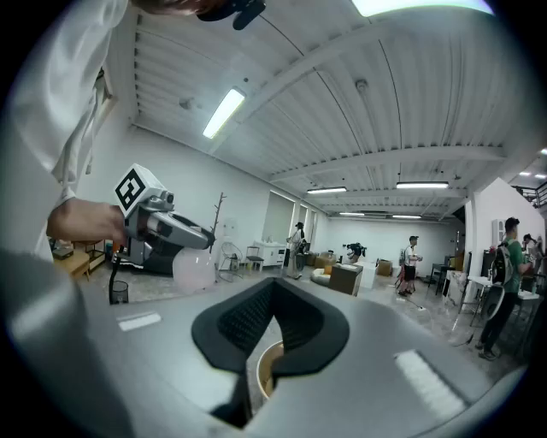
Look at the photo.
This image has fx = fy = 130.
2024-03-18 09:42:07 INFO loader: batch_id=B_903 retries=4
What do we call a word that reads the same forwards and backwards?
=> A word that reads the same in both directions is called a palindrome.
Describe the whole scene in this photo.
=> A wide-angle view from a gripper looks out over a large, bright indoor room with a white ribbed ceiling. On the left, a person in white holds a handheld device with a marker cube on it. Several other people stand further back among chairs, boxes and equipment.
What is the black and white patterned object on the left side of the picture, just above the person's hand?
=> It is a white cube with a black square marker printed on it.
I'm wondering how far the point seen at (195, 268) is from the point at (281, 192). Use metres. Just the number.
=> 4.63
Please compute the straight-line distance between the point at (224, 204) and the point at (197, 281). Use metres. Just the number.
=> 3.31
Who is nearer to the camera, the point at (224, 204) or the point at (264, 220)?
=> point at (224, 204)
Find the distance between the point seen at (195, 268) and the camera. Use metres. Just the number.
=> 0.18
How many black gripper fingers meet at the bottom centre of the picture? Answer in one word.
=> Two
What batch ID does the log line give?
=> B_903
